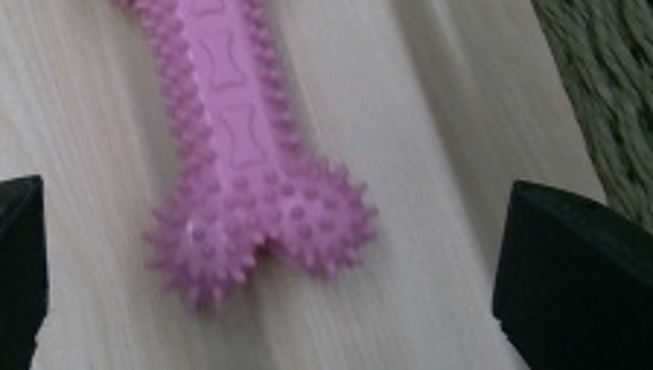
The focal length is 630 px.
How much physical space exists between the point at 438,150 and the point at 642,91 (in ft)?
0.173

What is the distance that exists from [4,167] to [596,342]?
0.150 meters

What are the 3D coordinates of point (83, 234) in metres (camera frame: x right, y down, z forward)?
(-0.068, 0.014, 0.169)

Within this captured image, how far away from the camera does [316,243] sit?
155mm

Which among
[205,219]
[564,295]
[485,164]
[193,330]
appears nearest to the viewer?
[564,295]

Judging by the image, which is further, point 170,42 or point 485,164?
point 485,164

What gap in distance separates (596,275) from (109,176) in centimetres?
13.0

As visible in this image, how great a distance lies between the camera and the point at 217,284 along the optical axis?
0.152 meters

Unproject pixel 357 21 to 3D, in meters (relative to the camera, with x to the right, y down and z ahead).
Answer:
(0.008, -0.050, 0.198)

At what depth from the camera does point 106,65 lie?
0.586 feet

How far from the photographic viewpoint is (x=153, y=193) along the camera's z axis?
0.574 ft

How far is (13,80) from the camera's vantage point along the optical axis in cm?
17.1

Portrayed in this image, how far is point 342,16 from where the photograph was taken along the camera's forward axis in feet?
0.648

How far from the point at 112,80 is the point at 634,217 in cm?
15.3

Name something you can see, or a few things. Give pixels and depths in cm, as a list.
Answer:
- toy (228, 85): 15.6 cm

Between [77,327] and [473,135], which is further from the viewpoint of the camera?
[473,135]

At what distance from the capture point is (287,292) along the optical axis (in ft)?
0.586

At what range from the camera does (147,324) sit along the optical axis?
0.552 feet
